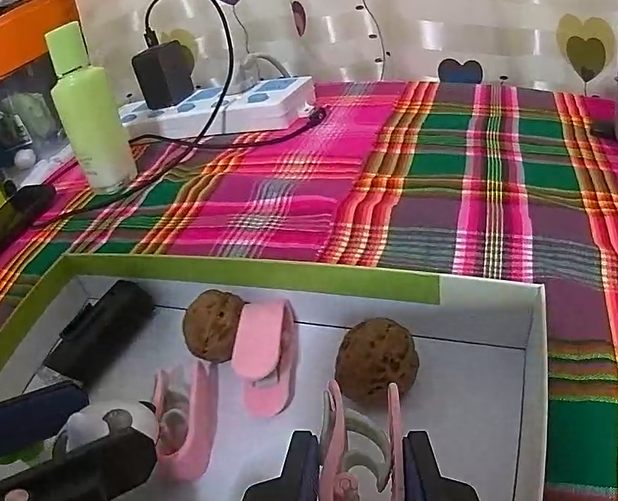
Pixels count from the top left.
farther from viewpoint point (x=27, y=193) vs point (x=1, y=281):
point (x=27, y=193)
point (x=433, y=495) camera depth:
81 mm
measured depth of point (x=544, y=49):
406 mm
